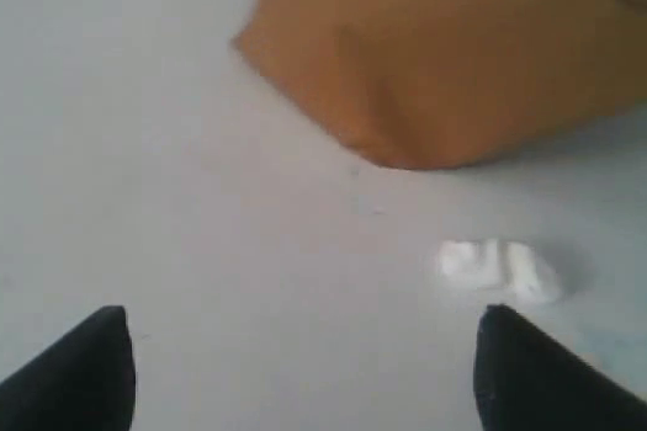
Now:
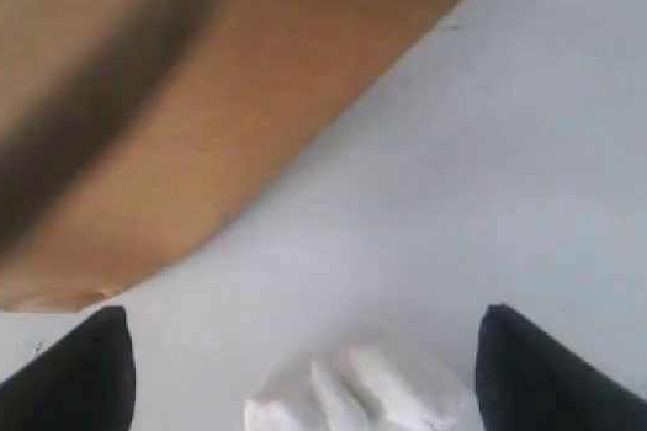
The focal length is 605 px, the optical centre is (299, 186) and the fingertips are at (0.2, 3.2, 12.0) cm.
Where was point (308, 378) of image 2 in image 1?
[484, 244]
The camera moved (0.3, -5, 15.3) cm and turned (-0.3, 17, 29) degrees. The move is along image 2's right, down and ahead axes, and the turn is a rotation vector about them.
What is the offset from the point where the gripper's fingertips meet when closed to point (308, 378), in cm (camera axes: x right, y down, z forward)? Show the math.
Same point in image 1: (484, 244)
Lens distortion: small
Corrected for the turn = (484, 244) rotated by (0.3, -17, -29) degrees = (310, 189)
Disparity in y = 189 - 378 = -189 px
Pixels from centre = 189 - 186 = 3 px
Depth = (focal length * move down - pixels from centre * move ahead) / disparity = (605 * (-5) - 3 * 15.3) / (-189) = (-3025 - 45.9) / (-189) = -3070.9 / (-189) = 16.2 cm
Right of the camera = (x - centre x) * depth / focal length = (308 - 299) * 16.2 / 605 = 0.2 cm
Down from the camera = (y - centre y) * depth / focal length = (378 - 186) * 16.2 / 605 = 5.1 cm
From the fingertips = (right, down, depth) - fingertips = (0.2, 5.1, 16.2) - (0.2, 3.2, 12.0) = (0.0, 1.9, 4.2) cm
Is that point where the fingertips would close? no
